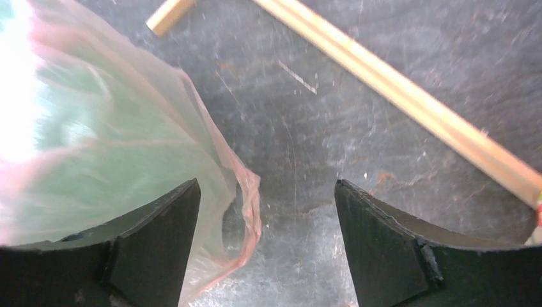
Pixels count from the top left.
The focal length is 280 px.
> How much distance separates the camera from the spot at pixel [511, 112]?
0.318 metres
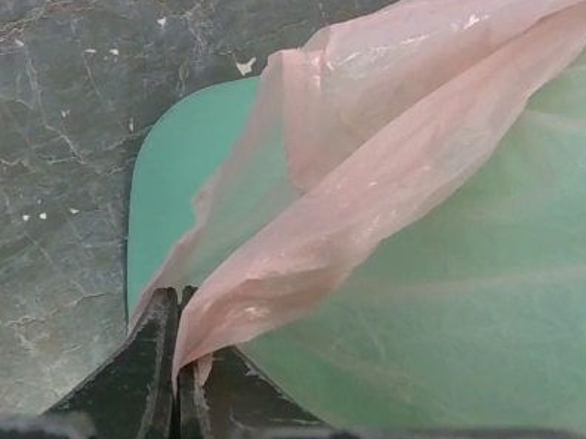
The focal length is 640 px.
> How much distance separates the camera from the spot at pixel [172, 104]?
0.287 metres
